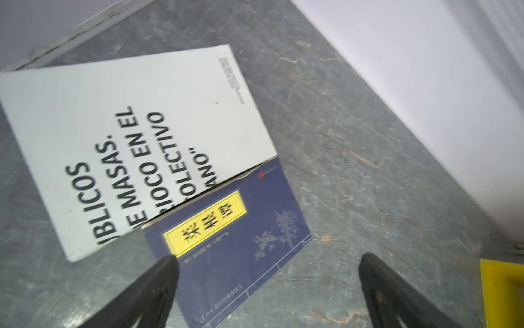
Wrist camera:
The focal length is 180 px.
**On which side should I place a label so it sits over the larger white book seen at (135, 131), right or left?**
left

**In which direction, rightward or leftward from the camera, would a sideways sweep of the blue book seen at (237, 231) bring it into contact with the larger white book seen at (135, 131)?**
leftward

